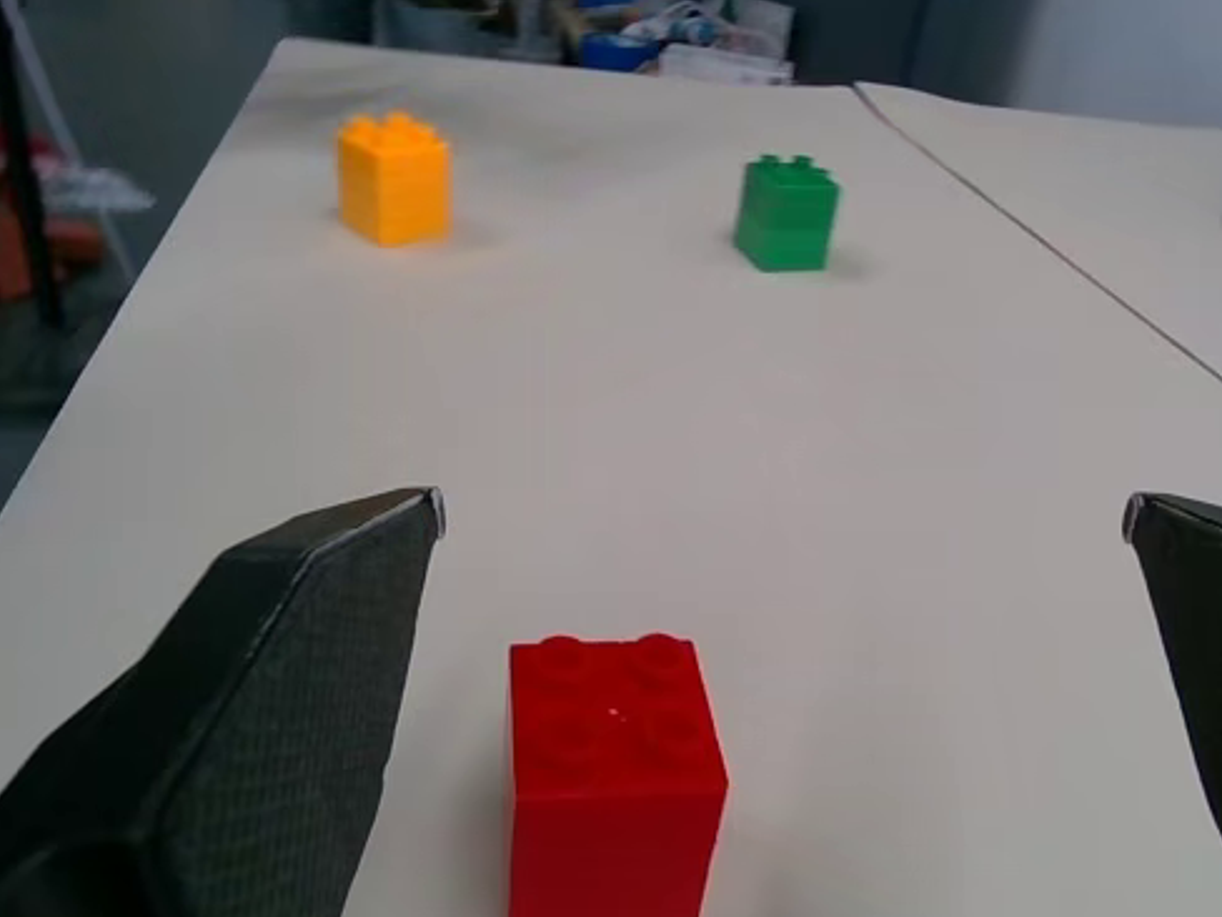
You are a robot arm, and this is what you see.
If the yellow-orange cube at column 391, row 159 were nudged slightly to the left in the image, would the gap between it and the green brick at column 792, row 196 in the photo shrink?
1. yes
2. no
2.
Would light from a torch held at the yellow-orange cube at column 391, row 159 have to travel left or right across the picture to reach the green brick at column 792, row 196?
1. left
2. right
2.
